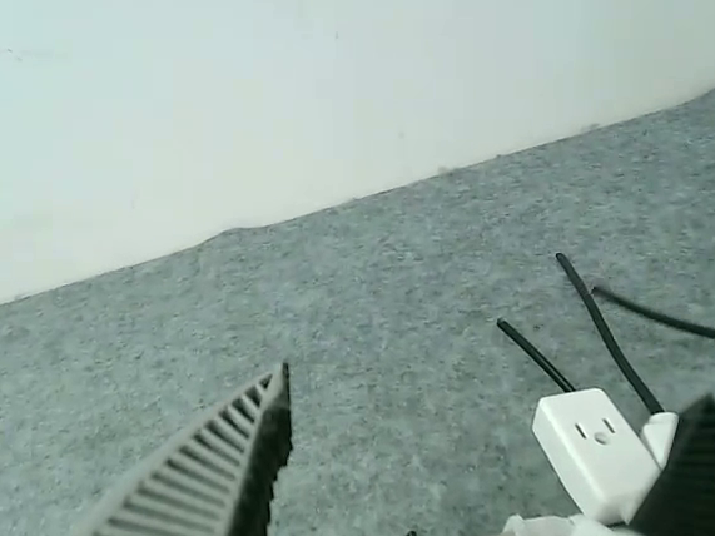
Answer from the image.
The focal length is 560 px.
the pale wall at (266, 90) camera range (centimeters) = 41.2
the spot at pixel (420, 83) depth (from camera) (centimeters) = 42.6
more distant: the spot at pixel (383, 311) or the spot at pixel (261, 99) = spot at pixel (261, 99)
distance between the pale wall at (266, 90) and the spot at pixel (420, 83) (centimeters) = 11.4
distance from camera to the spot at pixel (202, 278) (centimeters) = 42.2
the spot at pixel (313, 46) camera range (centimeters) = 40.0
distance between the spot at pixel (202, 278) and the spot at pixel (261, 99) (centimeters) = 13.9
